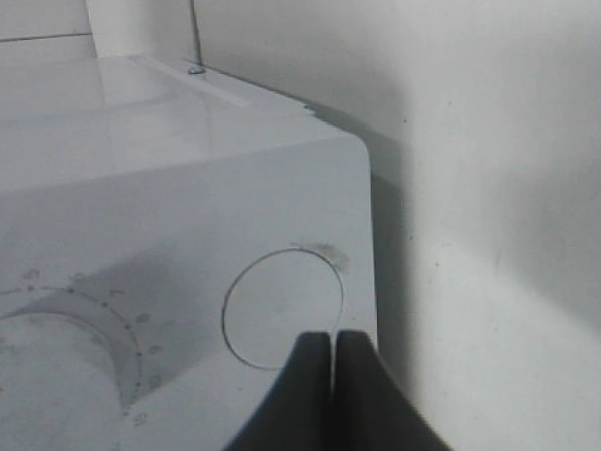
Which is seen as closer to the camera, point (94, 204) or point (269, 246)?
point (94, 204)

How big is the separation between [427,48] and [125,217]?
0.296 feet

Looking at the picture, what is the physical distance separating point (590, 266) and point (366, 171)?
7.0 cm

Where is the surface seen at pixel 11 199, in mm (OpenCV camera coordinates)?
(-64, -6, 144)

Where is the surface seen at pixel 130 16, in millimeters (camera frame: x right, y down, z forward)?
(-155, -191, 580)

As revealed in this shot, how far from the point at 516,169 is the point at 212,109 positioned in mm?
116

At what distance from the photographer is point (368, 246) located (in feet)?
0.608

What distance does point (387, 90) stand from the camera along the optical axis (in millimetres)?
191

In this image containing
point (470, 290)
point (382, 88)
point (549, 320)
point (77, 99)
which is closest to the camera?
point (549, 320)

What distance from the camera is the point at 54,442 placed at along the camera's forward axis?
0.145 m

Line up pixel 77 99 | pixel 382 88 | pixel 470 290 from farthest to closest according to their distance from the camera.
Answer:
pixel 77 99, pixel 382 88, pixel 470 290

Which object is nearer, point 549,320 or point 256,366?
point 549,320

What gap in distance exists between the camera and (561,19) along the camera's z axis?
4.83 inches

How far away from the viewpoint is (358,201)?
18.0cm

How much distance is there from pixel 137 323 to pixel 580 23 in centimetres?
12.3

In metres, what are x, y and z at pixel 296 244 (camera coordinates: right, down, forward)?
(-0.001, 0.005, 0.175)

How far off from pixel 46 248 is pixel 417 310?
0.366 feet

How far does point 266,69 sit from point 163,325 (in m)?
0.159

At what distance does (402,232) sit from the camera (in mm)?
199

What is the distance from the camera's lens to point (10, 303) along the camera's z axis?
0.149 m

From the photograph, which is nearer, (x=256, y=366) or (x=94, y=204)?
(x=94, y=204)

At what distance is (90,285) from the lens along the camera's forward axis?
15.5cm

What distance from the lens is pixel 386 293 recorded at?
21.8 cm
